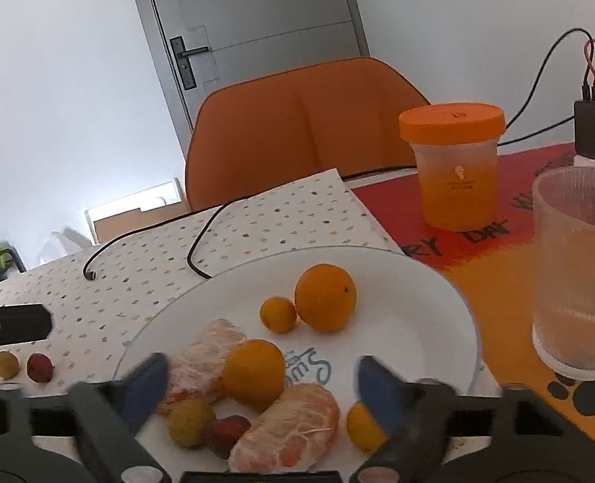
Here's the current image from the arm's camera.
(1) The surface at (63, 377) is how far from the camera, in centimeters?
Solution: ~26.9 cm
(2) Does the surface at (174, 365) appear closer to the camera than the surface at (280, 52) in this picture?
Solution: yes
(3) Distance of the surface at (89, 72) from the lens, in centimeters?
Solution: ~141.0 cm
